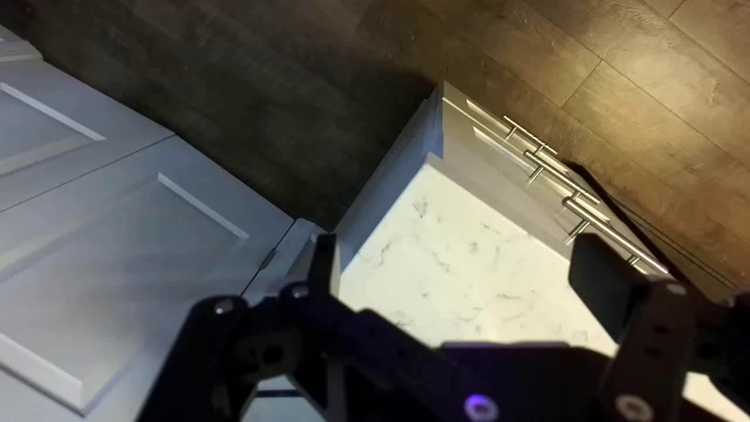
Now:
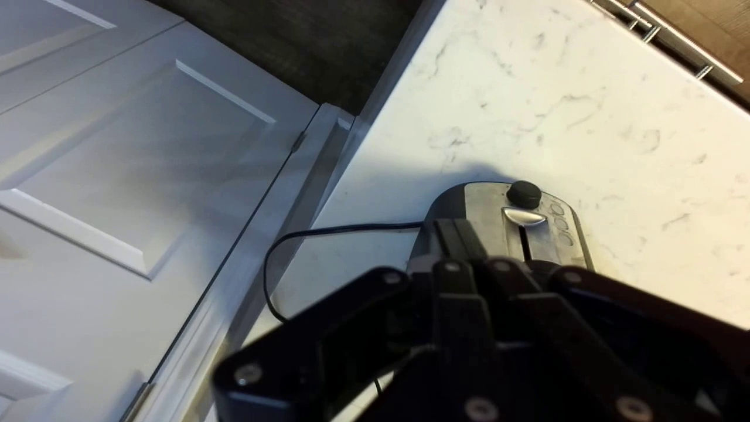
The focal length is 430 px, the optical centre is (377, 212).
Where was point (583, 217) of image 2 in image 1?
hidden
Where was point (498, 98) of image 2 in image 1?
[438, 290]
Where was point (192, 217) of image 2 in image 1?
[144, 341]
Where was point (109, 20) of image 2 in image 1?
[100, 133]
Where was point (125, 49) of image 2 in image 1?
[110, 161]
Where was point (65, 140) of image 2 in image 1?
[27, 254]
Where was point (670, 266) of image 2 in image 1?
out of view
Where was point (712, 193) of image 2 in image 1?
hidden
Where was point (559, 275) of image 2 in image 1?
on the gripper
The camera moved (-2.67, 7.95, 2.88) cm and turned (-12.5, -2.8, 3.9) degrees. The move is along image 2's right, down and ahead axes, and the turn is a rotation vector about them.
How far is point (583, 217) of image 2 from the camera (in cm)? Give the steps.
Match in image 1: hidden, so can't triangulate
Estimated depth ≈ 43.8 cm
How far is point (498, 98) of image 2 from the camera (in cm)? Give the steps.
Match in image 1: (438, 290)
Lens distortion: small
Corrected for the turn = (438, 290) rotated by (12.5, 2.8, -3.9) degrees = (461, 191)
Disparity in y = 191 - 98 = 93 px
Pixels from centre = 191 - 212 = -21 px
Depth = (focal length × move down - pixels from centre × move ahead) / disparity = (430 × 7.95 - (-21) × 2.88) / 93 = (3418.5 - (-60.48)) / 93 = 3478.98 / 93 = 37.4 cm
